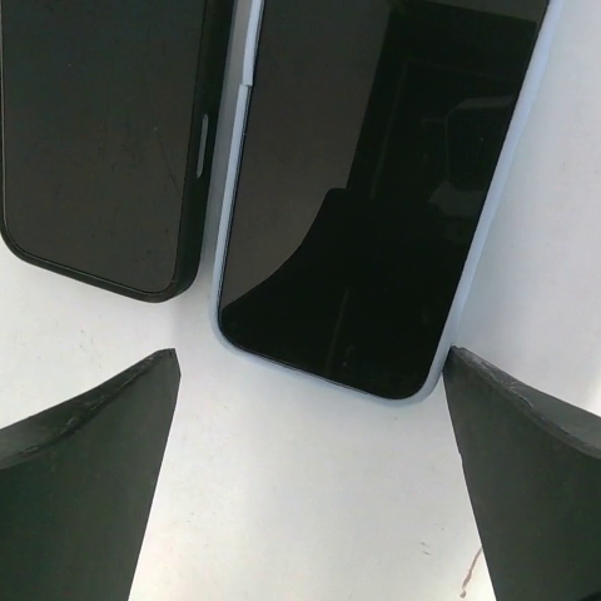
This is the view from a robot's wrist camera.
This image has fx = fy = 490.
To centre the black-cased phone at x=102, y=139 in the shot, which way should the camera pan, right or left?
left
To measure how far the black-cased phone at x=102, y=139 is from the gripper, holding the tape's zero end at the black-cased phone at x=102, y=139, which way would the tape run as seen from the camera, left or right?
right
